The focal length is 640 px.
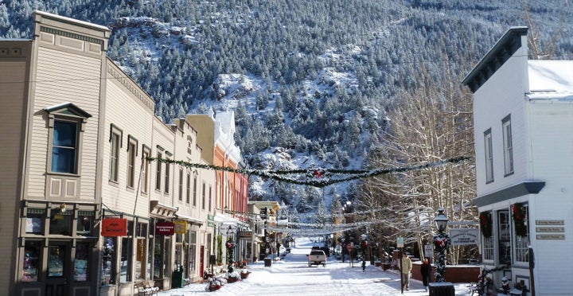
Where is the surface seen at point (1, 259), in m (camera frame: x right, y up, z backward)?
(-8.51, -3.31, -19.09)

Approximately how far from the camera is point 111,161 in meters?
22.6

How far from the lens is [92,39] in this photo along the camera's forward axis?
21.5 metres

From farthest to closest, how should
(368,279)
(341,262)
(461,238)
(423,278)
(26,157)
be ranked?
(341,262), (368,279), (423,278), (461,238), (26,157)

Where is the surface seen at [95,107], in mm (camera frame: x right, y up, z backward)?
(-6349, 1365, -21312)

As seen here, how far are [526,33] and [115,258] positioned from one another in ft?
52.7

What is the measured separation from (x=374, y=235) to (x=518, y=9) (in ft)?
85.4

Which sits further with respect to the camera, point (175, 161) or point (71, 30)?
point (175, 161)

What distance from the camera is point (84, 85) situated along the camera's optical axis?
832 inches

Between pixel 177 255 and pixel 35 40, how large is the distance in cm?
1494

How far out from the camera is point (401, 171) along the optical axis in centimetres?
2498

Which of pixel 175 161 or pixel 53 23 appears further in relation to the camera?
pixel 175 161

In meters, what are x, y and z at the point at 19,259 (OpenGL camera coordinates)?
(-7.98, -3.34, -19.12)

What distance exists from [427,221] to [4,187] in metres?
26.7

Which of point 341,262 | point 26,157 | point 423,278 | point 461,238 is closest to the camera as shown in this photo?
point 26,157

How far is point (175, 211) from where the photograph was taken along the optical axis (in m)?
30.9

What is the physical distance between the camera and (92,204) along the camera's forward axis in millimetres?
20797

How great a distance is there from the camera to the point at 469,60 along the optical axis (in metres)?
38.9

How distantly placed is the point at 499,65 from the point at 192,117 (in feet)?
88.7

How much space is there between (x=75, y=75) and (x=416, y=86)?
25.0m

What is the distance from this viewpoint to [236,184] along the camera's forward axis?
185 ft

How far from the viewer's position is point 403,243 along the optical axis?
32.5 meters
